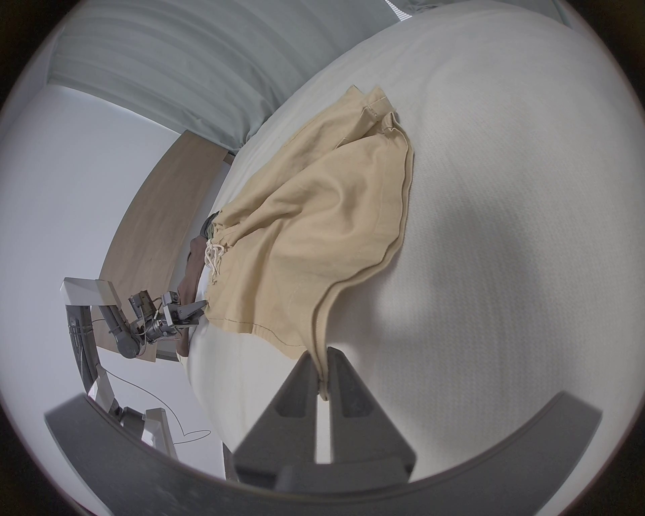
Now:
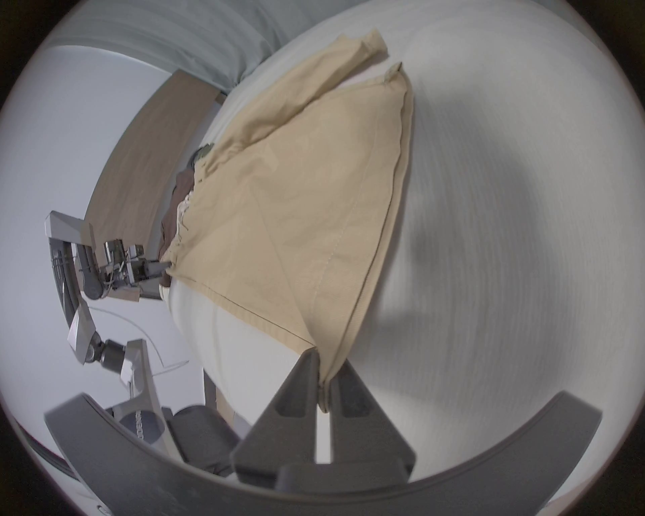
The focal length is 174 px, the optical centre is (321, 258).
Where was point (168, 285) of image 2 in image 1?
[186, 354]
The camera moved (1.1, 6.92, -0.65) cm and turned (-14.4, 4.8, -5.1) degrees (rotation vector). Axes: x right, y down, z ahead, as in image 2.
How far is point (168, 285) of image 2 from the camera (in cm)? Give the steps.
Same point in image 1: (186, 354)
Lens distortion: too large to triangulate
Depth by eye ≈ 46.3 cm
